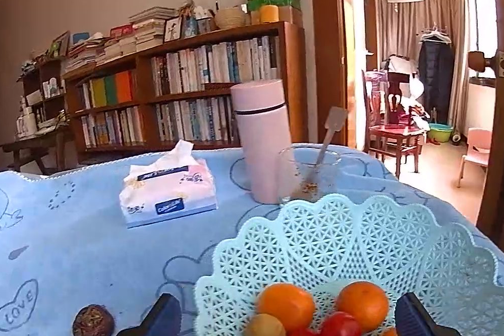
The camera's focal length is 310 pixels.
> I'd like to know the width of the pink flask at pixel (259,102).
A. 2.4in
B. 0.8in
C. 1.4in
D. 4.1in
A.
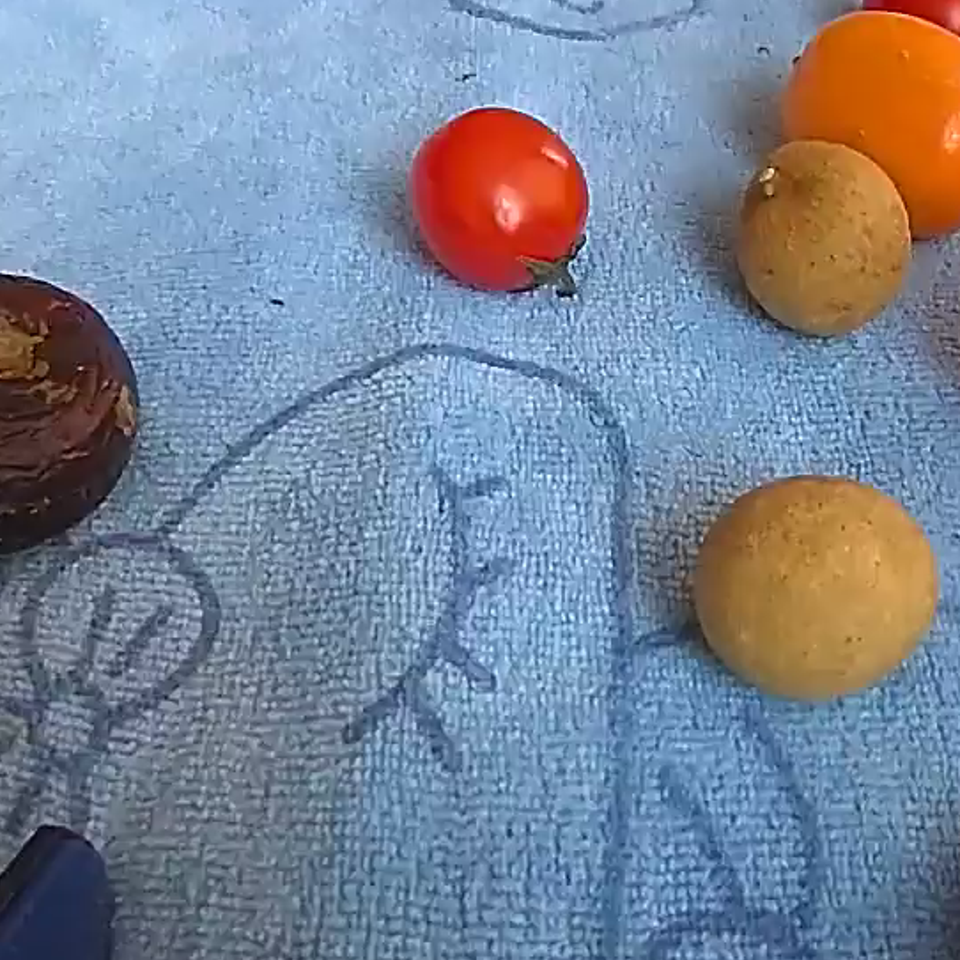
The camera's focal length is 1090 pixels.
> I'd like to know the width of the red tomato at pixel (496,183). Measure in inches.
1.0in
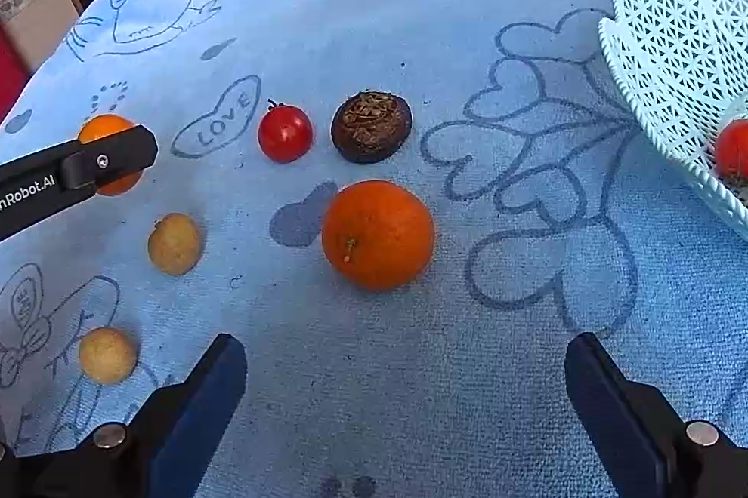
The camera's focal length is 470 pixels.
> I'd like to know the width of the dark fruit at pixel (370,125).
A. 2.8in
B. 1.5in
B.
